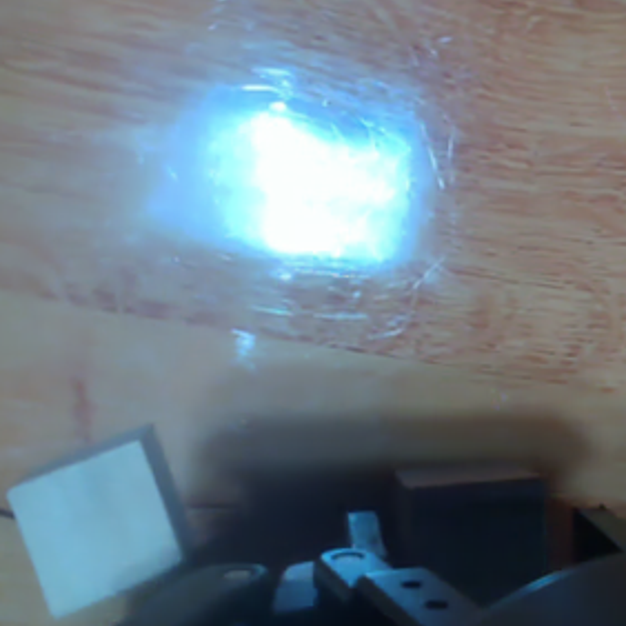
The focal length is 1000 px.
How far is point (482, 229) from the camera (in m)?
0.250
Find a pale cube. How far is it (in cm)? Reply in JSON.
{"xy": [101, 527], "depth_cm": 21.5}
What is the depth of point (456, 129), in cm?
24.9
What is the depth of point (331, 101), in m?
0.248
